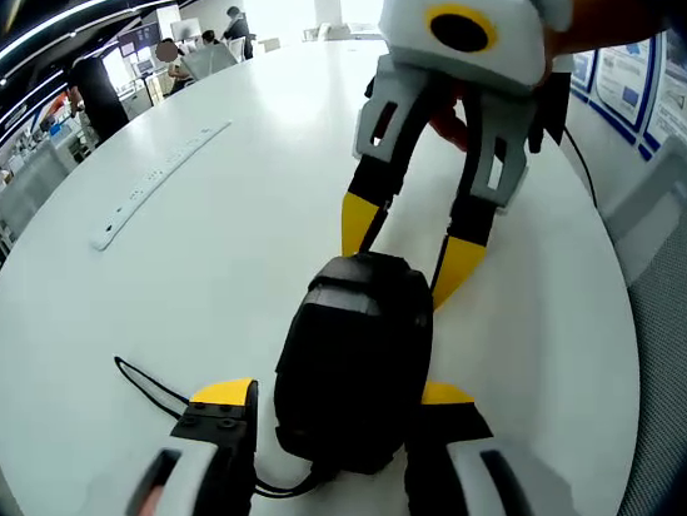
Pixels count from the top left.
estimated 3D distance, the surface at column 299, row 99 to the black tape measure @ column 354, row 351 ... 19.4 in.
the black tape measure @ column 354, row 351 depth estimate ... 2.5 in.
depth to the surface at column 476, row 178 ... 4.6 in.
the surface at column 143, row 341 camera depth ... 5.9 in.
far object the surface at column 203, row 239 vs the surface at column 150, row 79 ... The surface at column 150, row 79.
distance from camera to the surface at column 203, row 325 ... 6.3 in.
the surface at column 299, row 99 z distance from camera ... 16.9 in.
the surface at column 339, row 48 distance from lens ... 40.0 in.
